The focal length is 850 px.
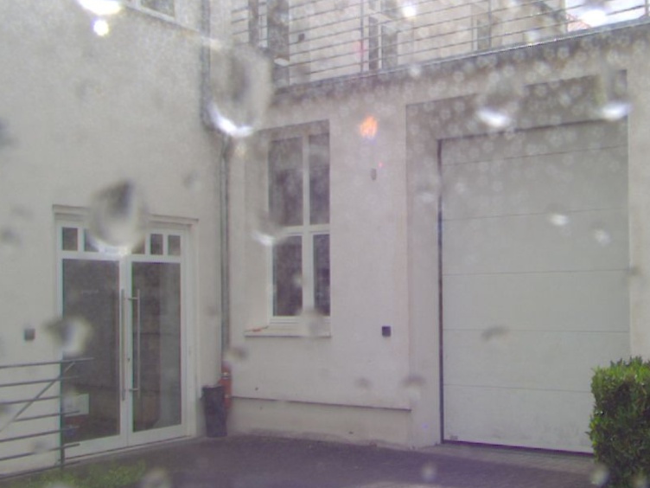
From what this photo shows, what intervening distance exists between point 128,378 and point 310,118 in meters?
3.56

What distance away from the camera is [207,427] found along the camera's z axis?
34.7 ft

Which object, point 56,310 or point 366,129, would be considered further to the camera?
point 366,129

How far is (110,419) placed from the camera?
11628mm

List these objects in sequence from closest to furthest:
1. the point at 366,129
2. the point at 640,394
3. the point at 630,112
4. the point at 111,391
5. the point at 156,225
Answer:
the point at 640,394 → the point at 630,112 → the point at 366,129 → the point at 156,225 → the point at 111,391

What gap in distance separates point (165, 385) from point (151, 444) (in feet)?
4.25

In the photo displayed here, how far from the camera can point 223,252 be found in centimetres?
1078

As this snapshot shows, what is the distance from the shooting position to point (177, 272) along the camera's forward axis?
1179 cm

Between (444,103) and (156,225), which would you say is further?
(156,225)

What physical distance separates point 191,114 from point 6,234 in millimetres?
2890

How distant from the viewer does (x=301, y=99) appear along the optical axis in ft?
33.5

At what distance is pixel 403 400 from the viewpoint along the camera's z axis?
360 inches

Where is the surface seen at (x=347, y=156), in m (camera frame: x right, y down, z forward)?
(0.26, -0.96, 9.77)

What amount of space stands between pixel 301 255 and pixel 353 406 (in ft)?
10.7

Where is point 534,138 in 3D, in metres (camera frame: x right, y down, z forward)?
(2.28, -1.09, 9.13)

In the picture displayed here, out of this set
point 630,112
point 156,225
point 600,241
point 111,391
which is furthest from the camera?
point 111,391

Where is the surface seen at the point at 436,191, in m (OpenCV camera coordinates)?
(1.29, -0.58, 9.76)

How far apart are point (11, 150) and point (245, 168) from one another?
2.93m

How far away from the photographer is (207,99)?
35.2 feet

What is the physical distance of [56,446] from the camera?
8.90 metres

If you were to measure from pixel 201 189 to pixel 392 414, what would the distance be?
364cm

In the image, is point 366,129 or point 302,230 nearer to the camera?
point 366,129

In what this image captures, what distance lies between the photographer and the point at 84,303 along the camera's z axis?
1272 centimetres
